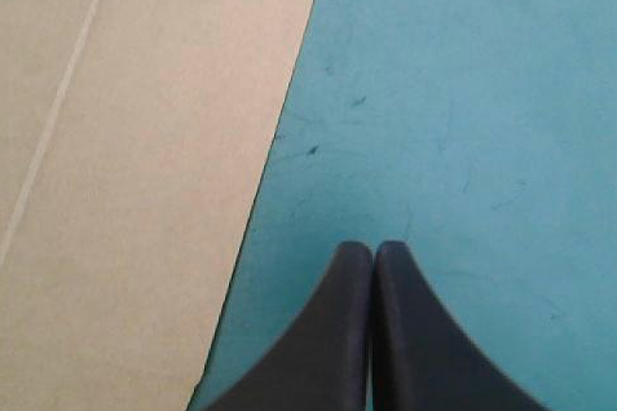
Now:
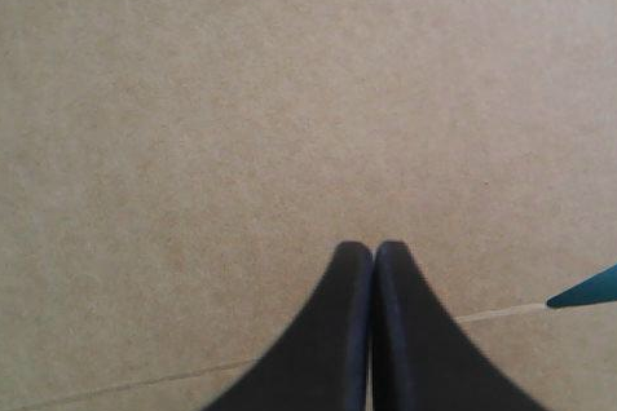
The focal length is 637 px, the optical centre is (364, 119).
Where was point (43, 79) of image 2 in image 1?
out of view
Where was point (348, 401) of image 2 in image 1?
on the gripper
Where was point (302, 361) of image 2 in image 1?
on the gripper
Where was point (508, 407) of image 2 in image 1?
on the gripper
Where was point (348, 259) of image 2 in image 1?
on the gripper
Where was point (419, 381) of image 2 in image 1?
on the gripper
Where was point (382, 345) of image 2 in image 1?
on the gripper
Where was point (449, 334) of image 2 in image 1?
on the gripper
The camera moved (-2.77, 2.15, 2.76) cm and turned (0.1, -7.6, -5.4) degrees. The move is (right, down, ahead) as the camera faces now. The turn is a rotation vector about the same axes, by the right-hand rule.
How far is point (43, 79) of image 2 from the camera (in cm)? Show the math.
In image 1: out of view, so can't triangulate
Depth ≈ 28.7 cm
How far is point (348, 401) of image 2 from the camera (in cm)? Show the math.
In image 1: it moves with the camera, so can't triangulate
Depth ≈ 7.0 cm
